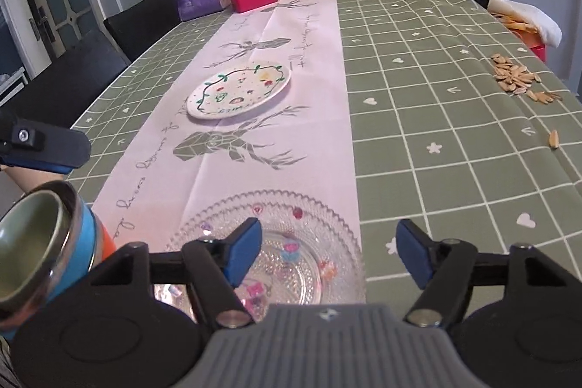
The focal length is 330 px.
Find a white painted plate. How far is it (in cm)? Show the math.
Pixel: (239, 91)
Opposite edges: (185, 108), (290, 73)
Apparent size = sqrt((290 - 185)^2 + (108 - 73)^2) = 111 px
Real size ≈ 14.7 cm
Distance from the camera = focal length * real size / apparent size = 330 * 14.7 / 111 = 43.7 cm
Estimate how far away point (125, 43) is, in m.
0.715
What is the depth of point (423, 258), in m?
0.094
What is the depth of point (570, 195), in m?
0.211
